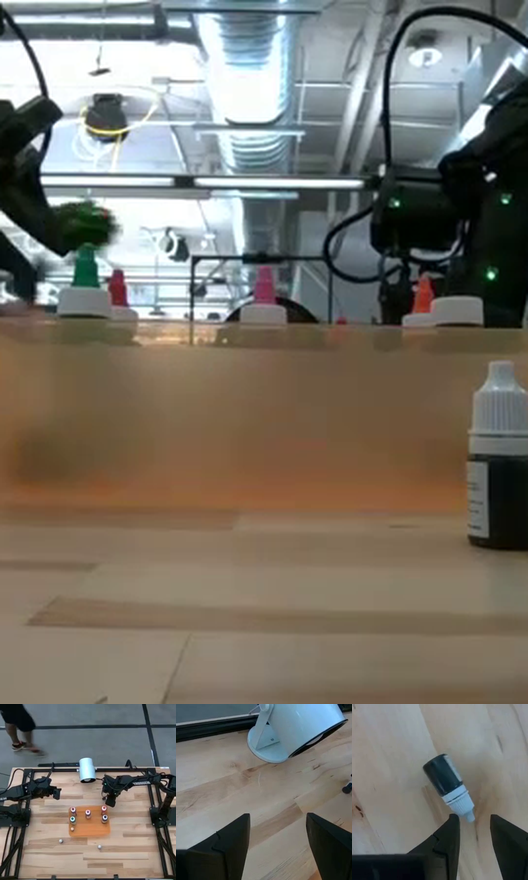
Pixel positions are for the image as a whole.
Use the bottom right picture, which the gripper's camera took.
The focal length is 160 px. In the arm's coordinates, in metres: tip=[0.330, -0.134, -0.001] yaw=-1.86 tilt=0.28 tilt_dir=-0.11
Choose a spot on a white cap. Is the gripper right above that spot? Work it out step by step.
White cap: pixel (460, 802)
Spot straight below the gripper: (475, 818)
Offset right in the picture ≈ -0.009 m
Offset up in the picture ≈ 0.014 m
Picture right, in the arm's axes = (cos(yaw), sin(yaw)) = (cos(-1.86), sin(-1.86)) = (-0.285, -0.958)
Picture up, in the arm's axes = (-sin(yaw), cos(yaw)) = (0.958, -0.285)
Move = offset right × picture right + offset up × picture up = -0.009 × (-0.285, -0.958) + 0.014 × (0.958, -0.285) = (0.016, 0.005) m
Goal = tip + move = (0.330, -0.134) + (0.016, 0.005) = (0.346, -0.129) m
Distance to move = √(0.016² + 0.005²) = 0.017 m
Lined up (within 0.02 m)? 0.017 < 0.02, so yes
